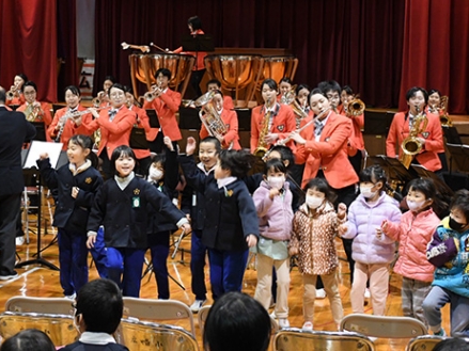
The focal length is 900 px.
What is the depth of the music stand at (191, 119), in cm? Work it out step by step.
Edge pixels: (182, 105), (182, 129)
Real size: about 30.4 cm
Apparent size = 129 - 105 = 24 px
Distance from the camera = focal length * real size / apparent size = 900 * 30.4 / 24 = 1140.0 cm
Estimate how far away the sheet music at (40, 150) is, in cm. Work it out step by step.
Edge pixels: (22, 167), (62, 144)
Real size: about 41.7 cm
Apparent size = sqrt((62 - 22)^2 + (167 - 144)^2) = 46 px
Distance from the camera = focal length * real size / apparent size = 900 * 41.7 / 46 = 815.9 cm
